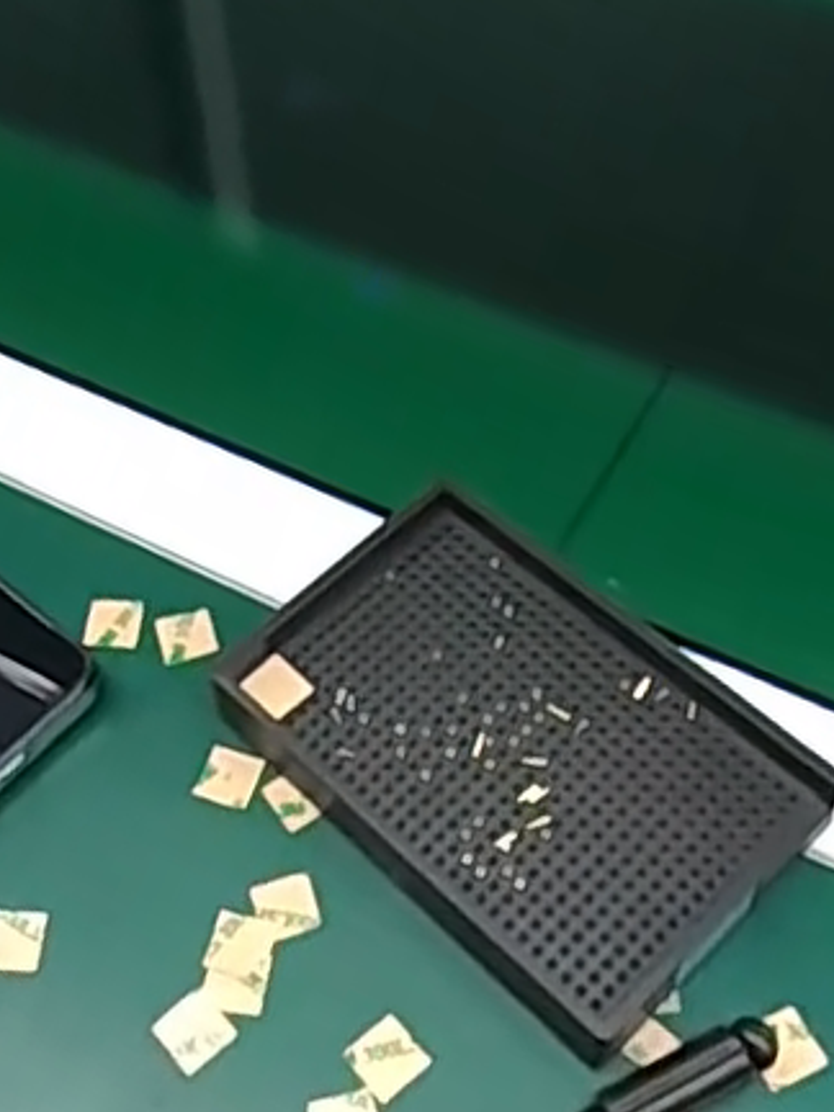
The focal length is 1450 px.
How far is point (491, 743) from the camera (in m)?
0.36
